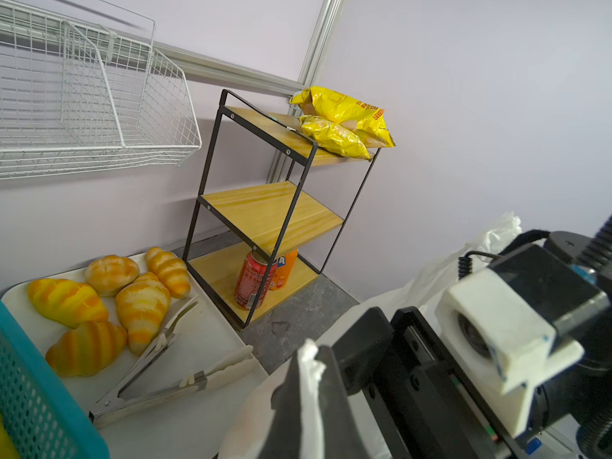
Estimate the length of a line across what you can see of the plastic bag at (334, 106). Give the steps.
Real size ≈ 20.1 cm
Opposite edges: (303, 89), (391, 137)
Size in pixels = √((391 − 303)² + (137 − 89)²) = 100 px
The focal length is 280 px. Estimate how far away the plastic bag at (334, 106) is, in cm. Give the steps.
Depth = focal length × real size / size in pixels = 280 × 20.1 / 100 = 56.3 cm
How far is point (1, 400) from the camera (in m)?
0.313
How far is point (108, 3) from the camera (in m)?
0.360
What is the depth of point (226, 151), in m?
0.713
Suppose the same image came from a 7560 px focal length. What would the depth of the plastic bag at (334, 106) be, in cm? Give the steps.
Depth = focal length × real size / size in pixels = 7560 × 20.1 / 100 = 1519.6 cm
